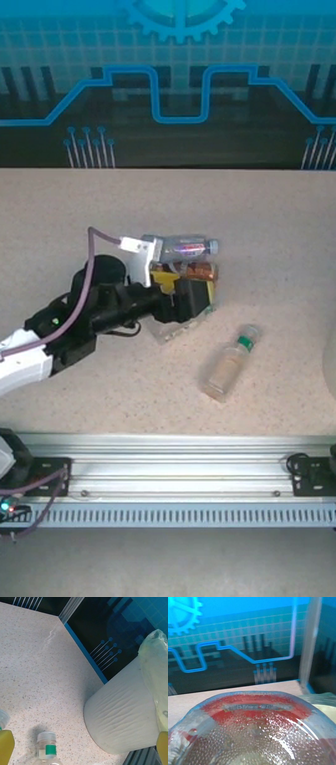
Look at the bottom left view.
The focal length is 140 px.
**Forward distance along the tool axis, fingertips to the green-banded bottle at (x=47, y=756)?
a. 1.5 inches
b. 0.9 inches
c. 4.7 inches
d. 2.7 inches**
c

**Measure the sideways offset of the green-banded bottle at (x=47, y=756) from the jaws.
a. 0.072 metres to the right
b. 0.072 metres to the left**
b

